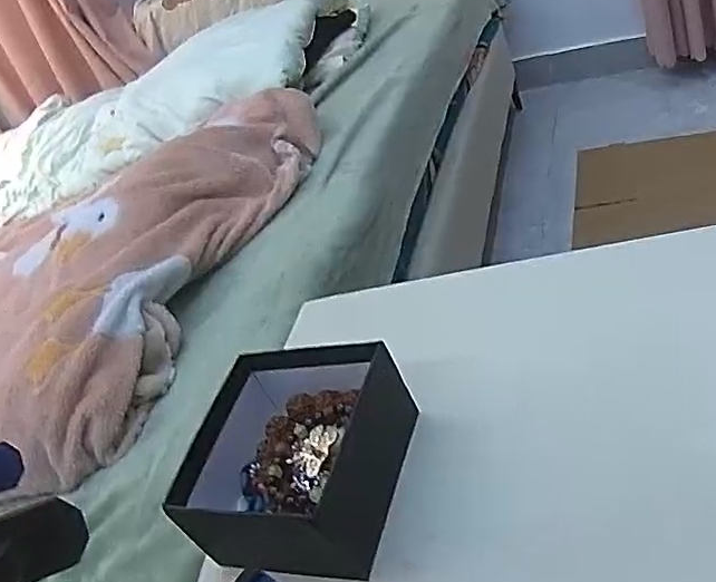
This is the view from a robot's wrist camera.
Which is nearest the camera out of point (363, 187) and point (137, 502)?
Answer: point (137, 502)
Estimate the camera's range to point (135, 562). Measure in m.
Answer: 0.423
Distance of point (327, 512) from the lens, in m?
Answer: 0.310
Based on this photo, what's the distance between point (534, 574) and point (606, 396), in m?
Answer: 0.113
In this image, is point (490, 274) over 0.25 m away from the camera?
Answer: yes
